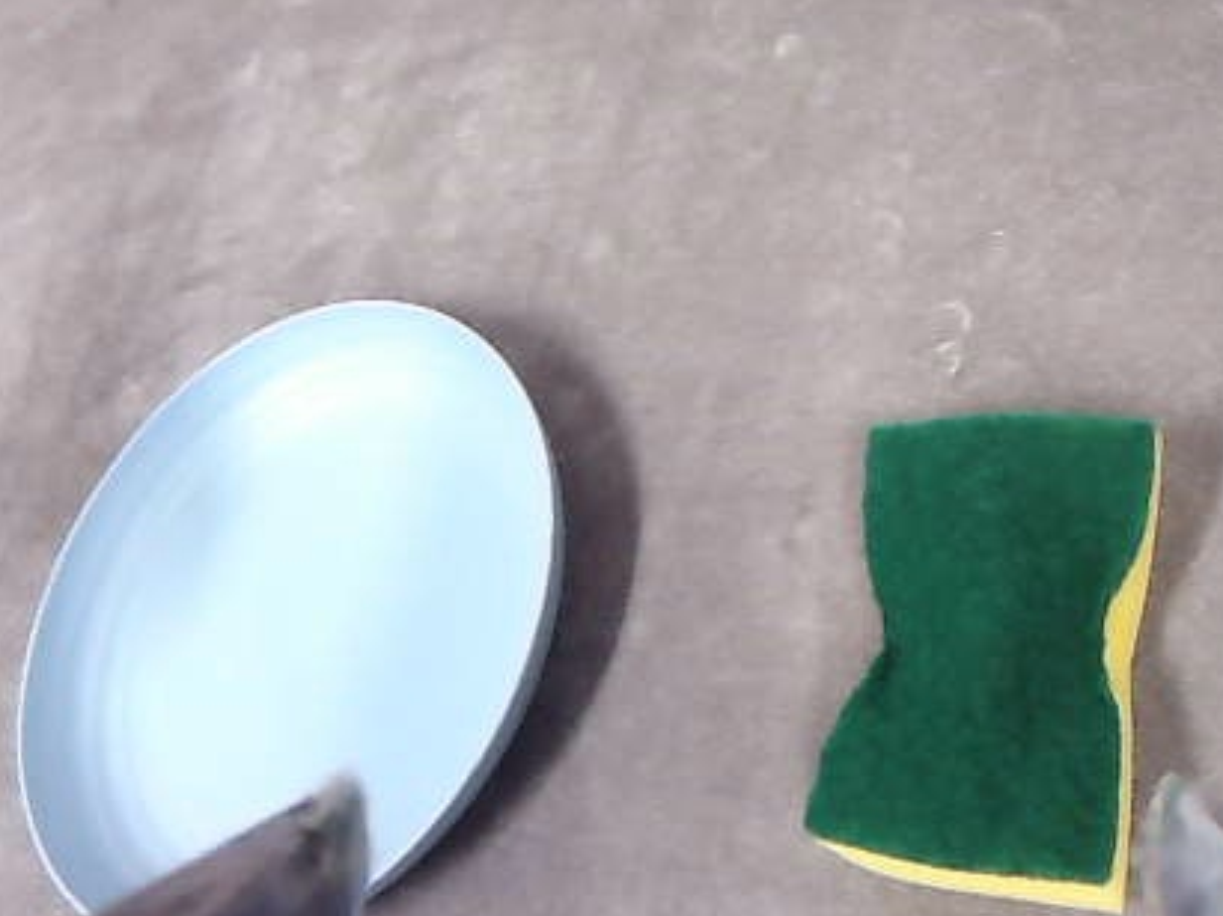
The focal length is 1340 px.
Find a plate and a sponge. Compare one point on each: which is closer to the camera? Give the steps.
Plate: pixel (299, 602), depth: about 41.7 cm
Sponge: pixel (995, 655), depth: about 27.9 cm
Depths: 27.9 < 41.7
Answer: sponge
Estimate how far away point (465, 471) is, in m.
0.40
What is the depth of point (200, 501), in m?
0.45
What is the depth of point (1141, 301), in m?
0.33
